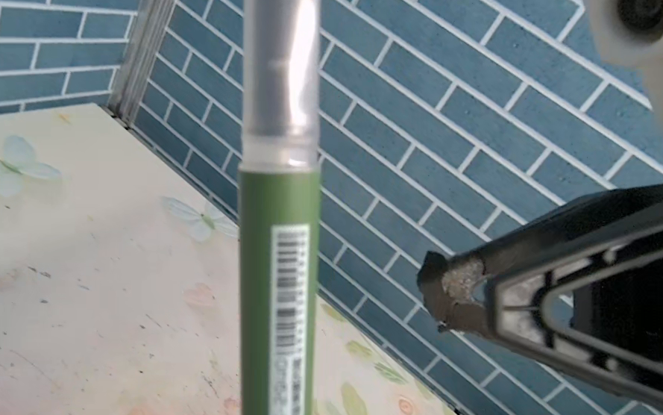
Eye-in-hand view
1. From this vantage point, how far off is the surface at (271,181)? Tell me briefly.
The estimated depth of the surface at (271,181) from the camera is 0.067 metres.
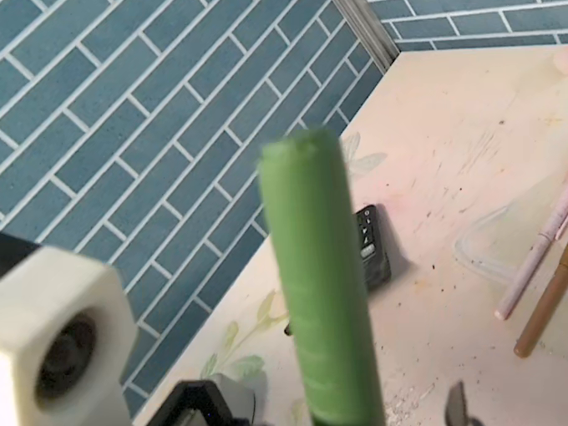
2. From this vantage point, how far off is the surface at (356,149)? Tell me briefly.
The estimated depth of the surface at (356,149) from the camera is 0.788 metres.
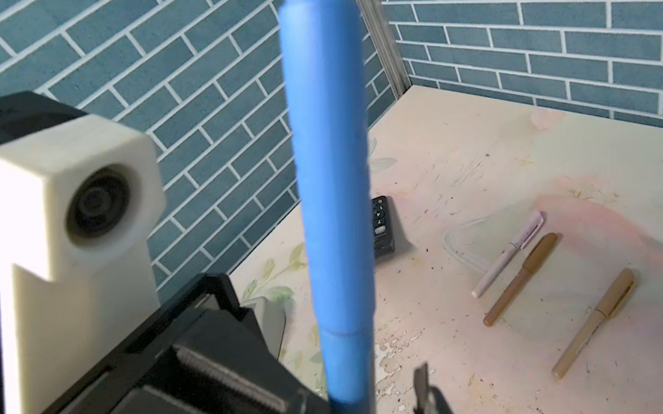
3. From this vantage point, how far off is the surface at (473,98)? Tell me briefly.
The estimated depth of the surface at (473,98) from the camera is 0.742 metres.
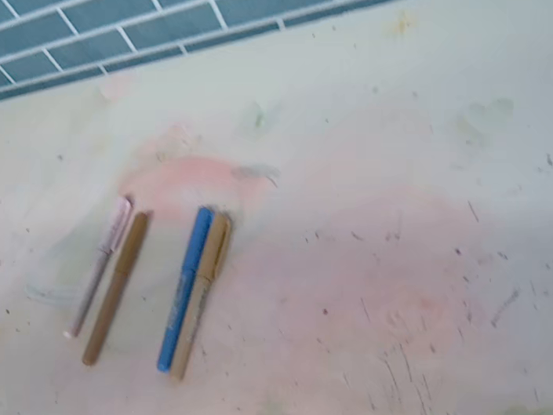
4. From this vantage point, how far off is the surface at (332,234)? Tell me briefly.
The estimated depth of the surface at (332,234) from the camera is 0.411 metres.
